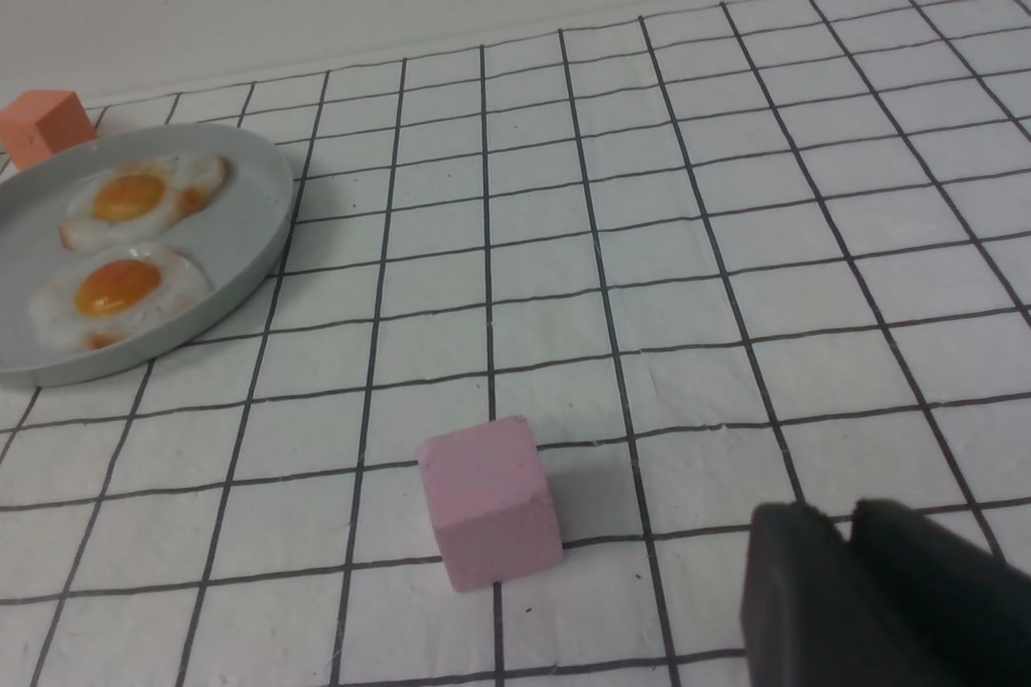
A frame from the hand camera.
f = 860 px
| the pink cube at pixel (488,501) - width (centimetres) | 3 |
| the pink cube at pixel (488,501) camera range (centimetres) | 24 |
